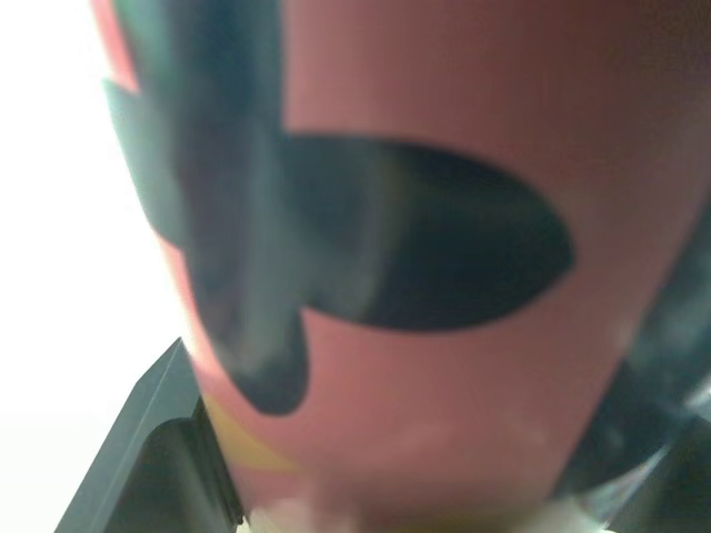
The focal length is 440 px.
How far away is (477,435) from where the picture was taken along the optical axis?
0.248 feet

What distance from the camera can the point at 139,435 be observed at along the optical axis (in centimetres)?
6.8

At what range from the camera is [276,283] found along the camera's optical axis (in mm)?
66

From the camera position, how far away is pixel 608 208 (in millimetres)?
55

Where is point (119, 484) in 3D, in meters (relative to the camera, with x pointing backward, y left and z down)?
(-0.061, 0.034, 0.032)

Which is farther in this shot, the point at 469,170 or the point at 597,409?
the point at 597,409

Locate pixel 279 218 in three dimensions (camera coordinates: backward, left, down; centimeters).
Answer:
(-6.1, 1.1, -0.6)

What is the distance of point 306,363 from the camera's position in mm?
73

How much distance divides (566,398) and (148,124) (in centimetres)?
7.7

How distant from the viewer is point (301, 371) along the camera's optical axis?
0.243 feet

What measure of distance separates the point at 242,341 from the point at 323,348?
1.5cm

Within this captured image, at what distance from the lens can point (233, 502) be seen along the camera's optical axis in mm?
81

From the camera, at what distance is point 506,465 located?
8.1 centimetres

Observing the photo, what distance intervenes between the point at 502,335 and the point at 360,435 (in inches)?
1.28

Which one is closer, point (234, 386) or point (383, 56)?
point (383, 56)

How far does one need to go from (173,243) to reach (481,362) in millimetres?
53

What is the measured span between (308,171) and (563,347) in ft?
0.151

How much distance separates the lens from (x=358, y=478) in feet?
0.280

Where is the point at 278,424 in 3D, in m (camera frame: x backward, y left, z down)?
(-0.082, 0.015, 0.031)

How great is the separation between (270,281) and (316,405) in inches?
1.01

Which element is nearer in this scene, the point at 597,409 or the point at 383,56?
the point at 383,56
